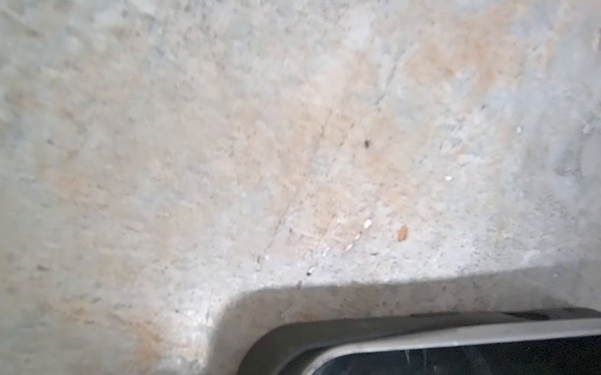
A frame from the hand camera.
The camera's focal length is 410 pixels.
How far away from the viewer does pixel (271,123) sit? Use centimetres. No need to be exact.
Answer:
9 cm
Please report the distance between the lens and pixel (181,0). Use centimetres. No need to be exact.
Answer:
8 cm
How far away does pixel (454,64) sit from the point where this was shot? Use centimetres. No need to be exact.
Answer:
11 cm
If you measured straight from pixel (181,0) to pixel (454,64) with a ruler, what would you get? Use centimetres. No need to be exact.
Answer:
7 cm
Is pixel (216,292) more than 19 cm from where the picture was taken?
Answer:
No
